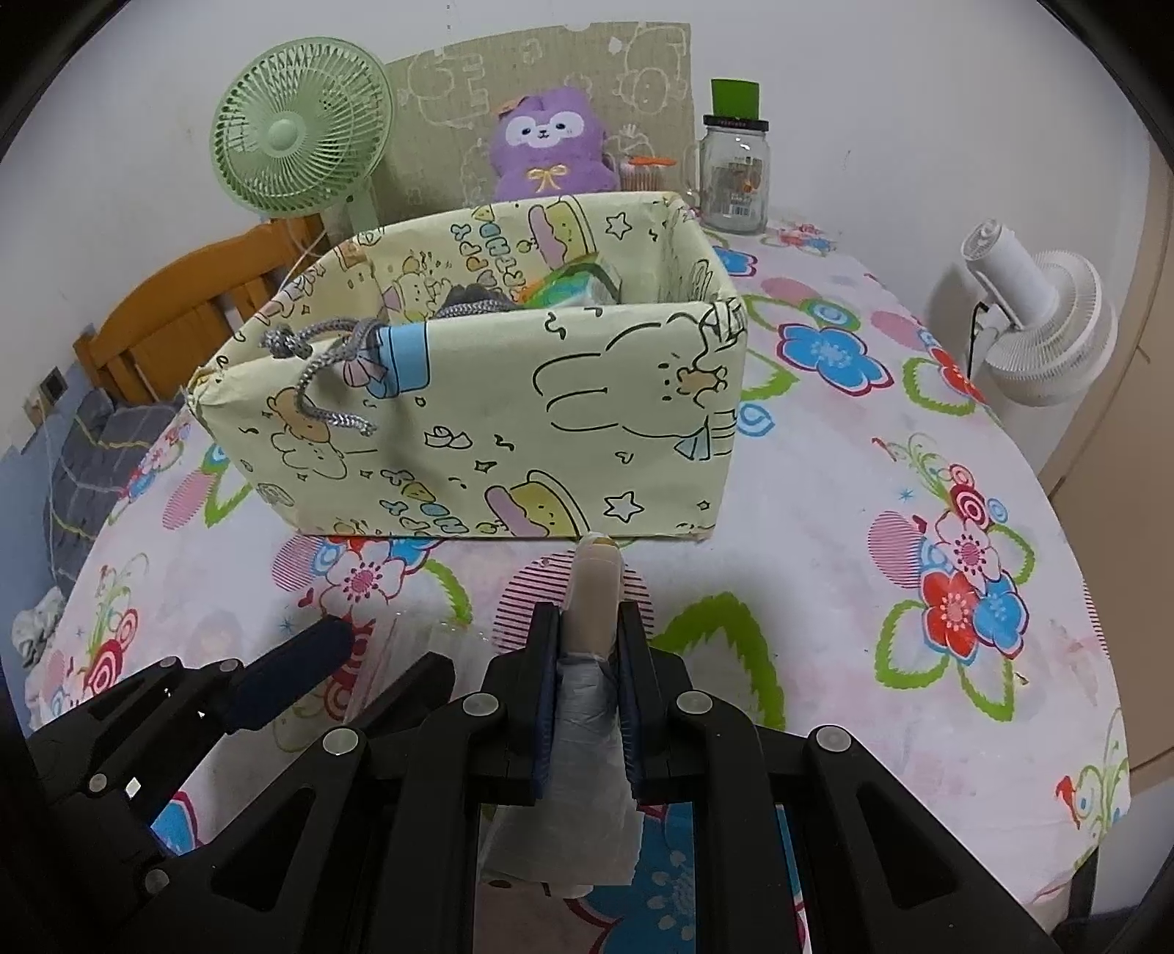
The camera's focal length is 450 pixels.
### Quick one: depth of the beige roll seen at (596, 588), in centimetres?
11.2 centimetres.

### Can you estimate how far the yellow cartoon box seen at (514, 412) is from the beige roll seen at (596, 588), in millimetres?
53 millimetres.

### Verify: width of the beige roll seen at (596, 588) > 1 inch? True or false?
False.

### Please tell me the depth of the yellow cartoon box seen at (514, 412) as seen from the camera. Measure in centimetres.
12.3 centimetres.

